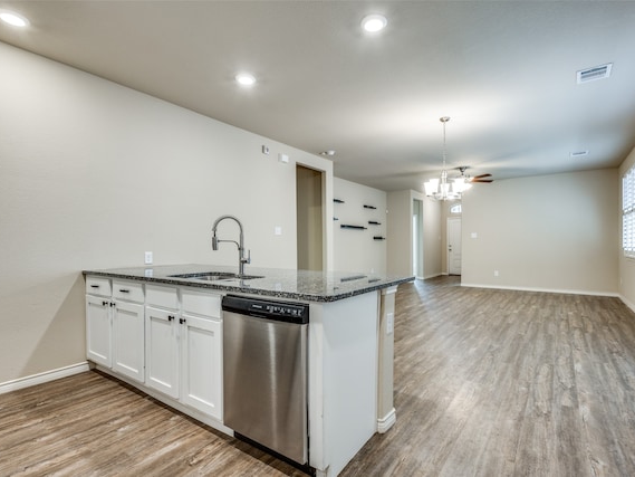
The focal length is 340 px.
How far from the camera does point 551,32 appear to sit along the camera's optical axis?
2.25 metres

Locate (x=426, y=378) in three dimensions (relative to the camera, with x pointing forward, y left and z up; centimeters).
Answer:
(280, -91, -116)

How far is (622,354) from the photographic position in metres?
3.31

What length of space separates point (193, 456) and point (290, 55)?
2712 mm

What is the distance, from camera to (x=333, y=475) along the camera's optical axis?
1597mm

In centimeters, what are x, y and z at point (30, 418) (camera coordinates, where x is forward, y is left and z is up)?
(216, 181, -113)

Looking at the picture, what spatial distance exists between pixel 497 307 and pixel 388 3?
520 cm

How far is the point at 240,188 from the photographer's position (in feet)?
13.7

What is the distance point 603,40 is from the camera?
2.34m

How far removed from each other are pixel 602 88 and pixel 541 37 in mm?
1354

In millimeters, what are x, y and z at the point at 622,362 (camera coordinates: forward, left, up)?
(3110, -2851, -1158)

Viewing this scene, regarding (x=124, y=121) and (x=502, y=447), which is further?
(x=124, y=121)

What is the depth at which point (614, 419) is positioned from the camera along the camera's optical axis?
6.99 feet

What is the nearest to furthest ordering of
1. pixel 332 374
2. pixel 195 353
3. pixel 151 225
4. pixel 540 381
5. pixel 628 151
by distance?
pixel 332 374 < pixel 195 353 < pixel 540 381 < pixel 151 225 < pixel 628 151

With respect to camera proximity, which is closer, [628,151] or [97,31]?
[97,31]

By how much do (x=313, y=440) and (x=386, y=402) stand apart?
0.65 metres

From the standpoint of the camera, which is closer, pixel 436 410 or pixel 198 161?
pixel 436 410

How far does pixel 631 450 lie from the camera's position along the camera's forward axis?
71.3 inches

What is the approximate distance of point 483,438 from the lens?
1.94 m

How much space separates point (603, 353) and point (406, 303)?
2.95m

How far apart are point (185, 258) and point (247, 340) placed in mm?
2097

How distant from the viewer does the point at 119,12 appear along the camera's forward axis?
83.9 inches

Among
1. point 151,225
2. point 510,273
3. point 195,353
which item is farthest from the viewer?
point 510,273
